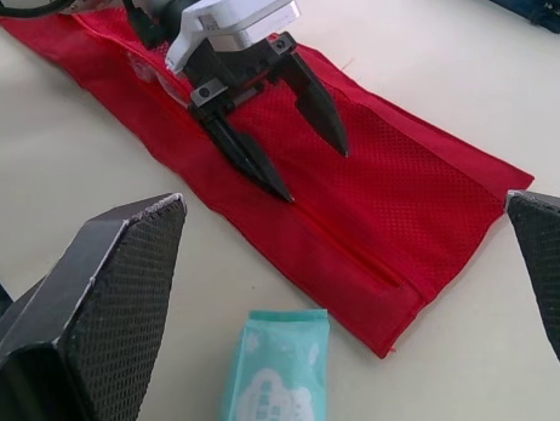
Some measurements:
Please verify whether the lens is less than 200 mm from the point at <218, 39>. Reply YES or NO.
NO.
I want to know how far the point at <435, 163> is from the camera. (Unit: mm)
About 335 mm.
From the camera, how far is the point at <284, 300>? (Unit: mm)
About 259 mm.
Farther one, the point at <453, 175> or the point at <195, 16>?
The point at <453, 175>.
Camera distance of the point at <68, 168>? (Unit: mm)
About 316 mm.
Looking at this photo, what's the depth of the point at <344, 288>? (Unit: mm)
About 262 mm.
